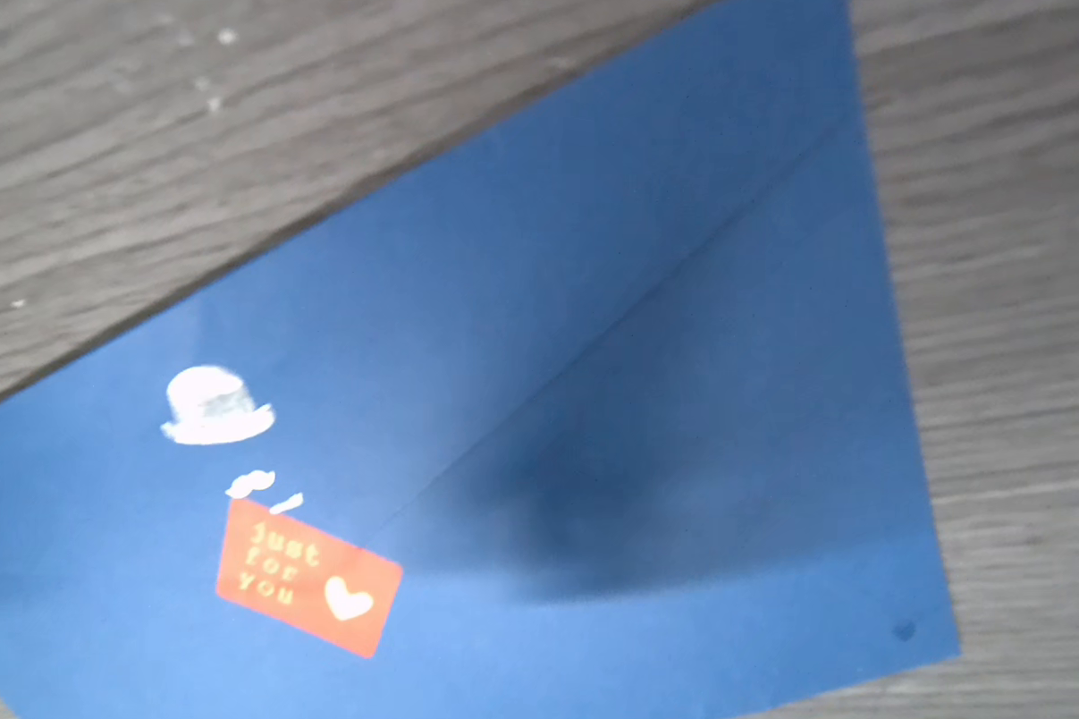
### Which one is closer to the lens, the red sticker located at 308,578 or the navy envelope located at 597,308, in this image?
Should be the navy envelope.

